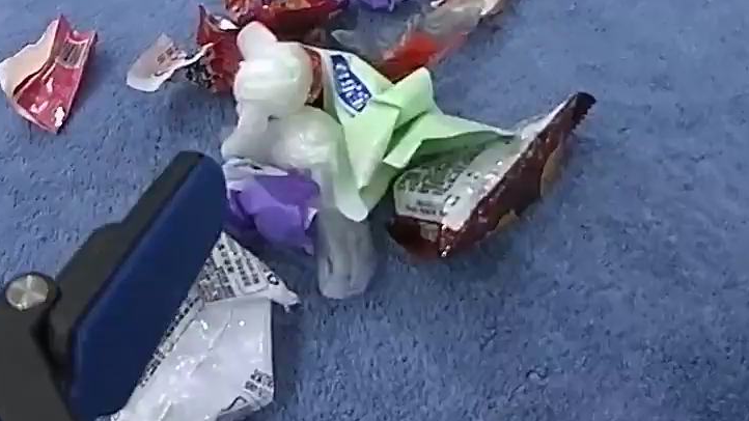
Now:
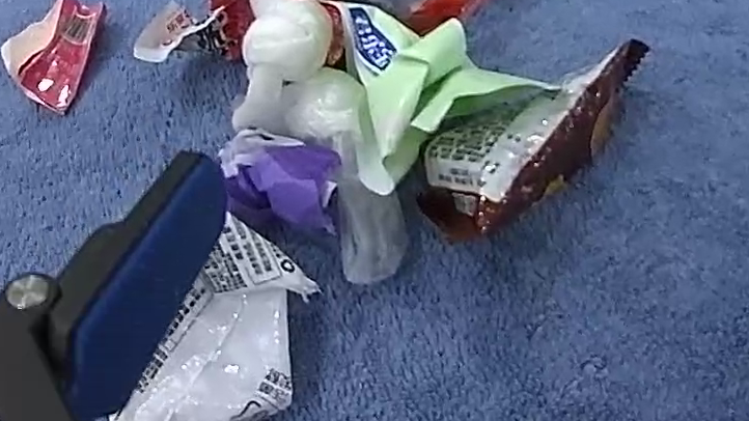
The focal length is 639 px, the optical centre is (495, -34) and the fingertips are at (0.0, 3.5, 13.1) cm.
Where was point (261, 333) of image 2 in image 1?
[248, 338]
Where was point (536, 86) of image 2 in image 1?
[493, 132]
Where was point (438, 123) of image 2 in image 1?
[407, 161]
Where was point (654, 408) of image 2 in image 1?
[589, 412]
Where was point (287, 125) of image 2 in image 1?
[272, 157]
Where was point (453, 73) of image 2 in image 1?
[421, 116]
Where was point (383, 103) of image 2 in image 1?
[358, 140]
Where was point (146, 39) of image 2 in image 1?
[139, 69]
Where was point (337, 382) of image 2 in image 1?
[313, 382]
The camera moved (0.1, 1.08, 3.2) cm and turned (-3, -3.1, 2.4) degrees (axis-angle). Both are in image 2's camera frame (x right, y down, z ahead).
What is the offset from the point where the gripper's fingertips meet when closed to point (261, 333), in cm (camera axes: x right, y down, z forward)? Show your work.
In image 1: (248, 338)
Lens distortion: too large to triangulate
Depth by eye ≈ 16.5 cm
Right of the camera ≈ -7.3 cm
Down from the camera ≈ 11.4 cm
Offset = (right, down, depth) − fingertips = (-7.3, 11.4, 16.5) − (0.0, 3.5, 13.1) = (-7.3, 7.9, 3.4) cm
Is that point where the fingertips would close? no
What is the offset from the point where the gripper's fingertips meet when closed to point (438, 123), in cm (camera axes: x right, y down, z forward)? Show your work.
In image 1: (407, 161)
Lens distortion: too large to triangulate
Depth by eye ≈ 21.7 cm
Right of the camera ≈ -2.0 cm
Down from the camera ≈ 5.5 cm
Offset = (right, down, depth) − fingertips = (-2.0, 5.5, 21.7) − (0.0, 3.5, 13.1) = (-2.0, 2.0, 8.6) cm
Is that point where the fingertips would close? no
